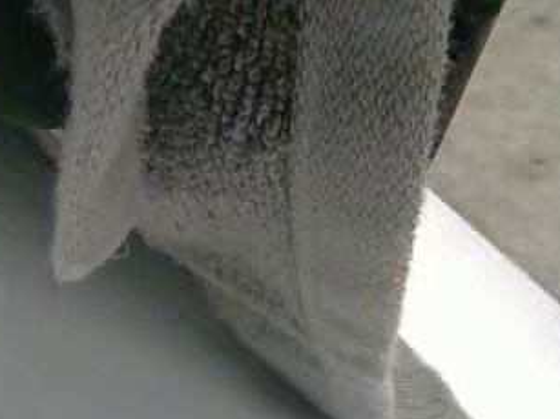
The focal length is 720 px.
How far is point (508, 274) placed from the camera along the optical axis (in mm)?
626

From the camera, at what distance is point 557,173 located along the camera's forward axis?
64.0 cm

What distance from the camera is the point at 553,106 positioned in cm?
63.4

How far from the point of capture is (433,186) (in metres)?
0.682
